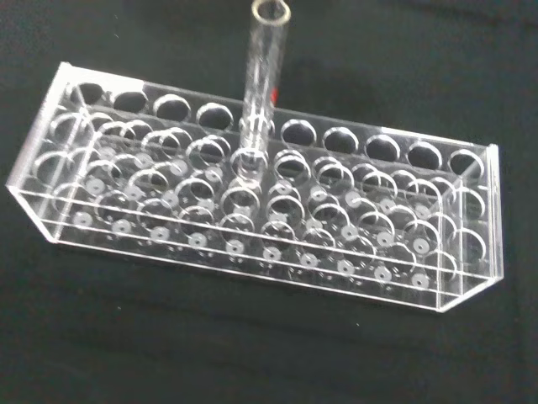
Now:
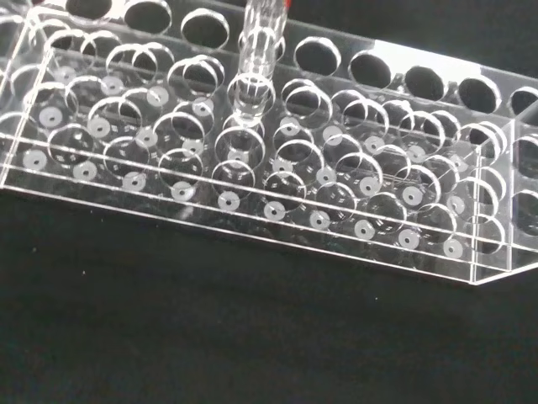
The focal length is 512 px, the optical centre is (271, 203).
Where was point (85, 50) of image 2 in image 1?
[125, 135]
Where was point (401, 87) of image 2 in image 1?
[364, 153]
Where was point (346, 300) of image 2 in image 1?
[333, 326]
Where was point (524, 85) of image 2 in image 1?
[461, 149]
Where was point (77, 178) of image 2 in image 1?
[116, 232]
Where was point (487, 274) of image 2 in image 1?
[447, 301]
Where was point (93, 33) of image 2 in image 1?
[130, 122]
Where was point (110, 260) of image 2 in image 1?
[141, 297]
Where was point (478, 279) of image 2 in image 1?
[442, 306]
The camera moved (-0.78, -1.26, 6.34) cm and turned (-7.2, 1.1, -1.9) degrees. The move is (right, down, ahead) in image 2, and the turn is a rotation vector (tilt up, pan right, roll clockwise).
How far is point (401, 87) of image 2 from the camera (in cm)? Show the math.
In image 1: (364, 153)
Lens distortion: small
Without the rotation = (364, 153) rotated by (7.2, -1.1, 1.9) degrees = (358, 90)
Shift in x = 358 − 401 = -43 px
Pixels from centre = 358 − 271 = 87 px
Depth = (focal length × move right − pixels from centre × move ahead) / shift = (512 × (-0.78) − 87 × 6.34) / (-43) = (-399.36 − 551.58) / (-43) = -950.94 / (-43) = 22.1 cm
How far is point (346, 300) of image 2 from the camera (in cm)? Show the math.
In image 1: (333, 326)
Lens distortion: small
Without the rotation = (333, 326) rotated by (7.2, -1.1, 1.9) degrees = (319, 261)
Shift in y = 261 − 300 = -39 px
Pixels from centre = 261 − 203 = 58 px
Depth = (focal length × move down − pixels from centre × move ahead) / shift = (512 × (-1.26) − 58 × 6.34) / (-39) = (-645.12 − 367.72) / (-39) = -1012.84 / (-39) = 26.0 cm
